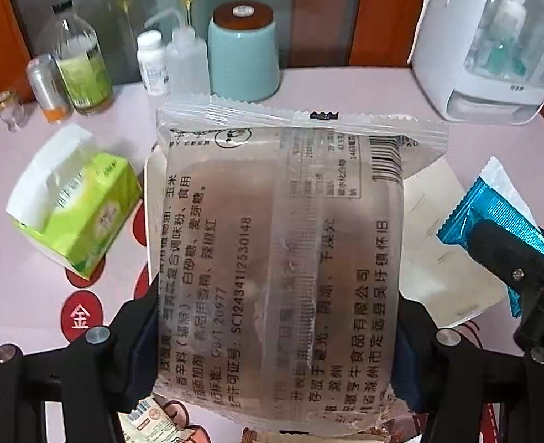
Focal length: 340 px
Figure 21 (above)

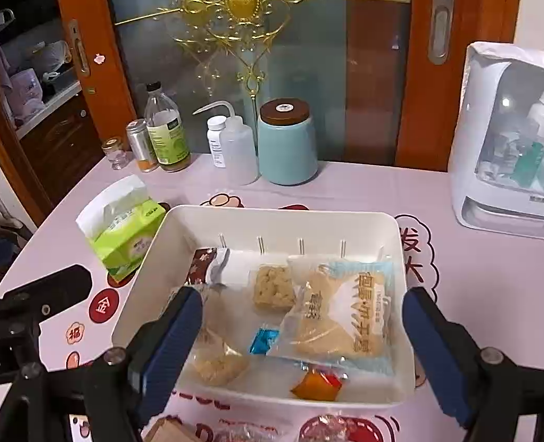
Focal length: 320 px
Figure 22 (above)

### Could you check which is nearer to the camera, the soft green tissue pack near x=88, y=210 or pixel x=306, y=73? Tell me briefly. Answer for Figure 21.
Going with the soft green tissue pack near x=88, y=210.

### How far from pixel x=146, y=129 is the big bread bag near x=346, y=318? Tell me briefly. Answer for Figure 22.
Straight line: 0.536 meters.

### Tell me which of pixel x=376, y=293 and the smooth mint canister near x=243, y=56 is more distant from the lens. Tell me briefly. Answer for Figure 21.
The smooth mint canister near x=243, y=56 is more distant.

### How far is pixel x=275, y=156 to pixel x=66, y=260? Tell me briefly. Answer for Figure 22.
About 0.435 meters, straight-line.

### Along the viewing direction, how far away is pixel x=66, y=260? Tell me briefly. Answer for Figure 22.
Looks like 0.504 meters.

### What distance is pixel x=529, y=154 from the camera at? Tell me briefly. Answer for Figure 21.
Around 0.469 meters.

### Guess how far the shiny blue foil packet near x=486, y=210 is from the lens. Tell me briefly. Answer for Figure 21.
About 0.137 meters.

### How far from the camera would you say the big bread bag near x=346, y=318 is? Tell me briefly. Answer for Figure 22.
That's 0.312 meters.

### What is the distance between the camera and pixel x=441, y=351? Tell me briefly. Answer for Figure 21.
The camera is 0.071 meters from pixel x=441, y=351.

